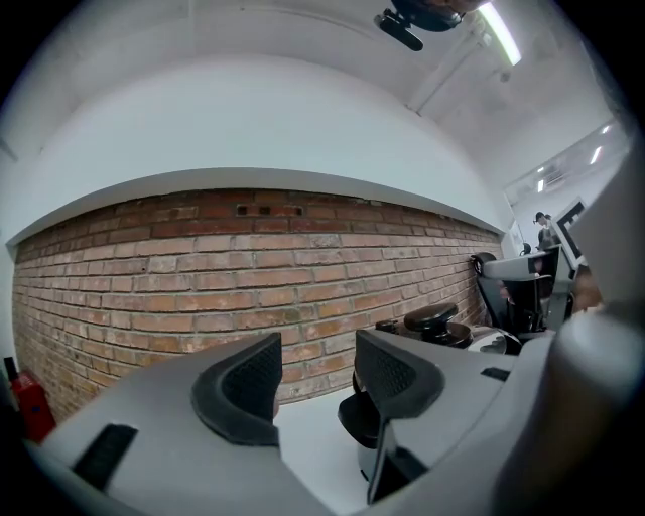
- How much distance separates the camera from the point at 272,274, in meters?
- 0.445 m.
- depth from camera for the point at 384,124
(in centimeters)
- 68.8 cm.
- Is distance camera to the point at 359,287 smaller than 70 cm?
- Yes.
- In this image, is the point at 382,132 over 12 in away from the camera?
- Yes.
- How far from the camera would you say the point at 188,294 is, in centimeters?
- 35.6 cm.
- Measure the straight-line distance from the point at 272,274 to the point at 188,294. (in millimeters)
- 257 mm.
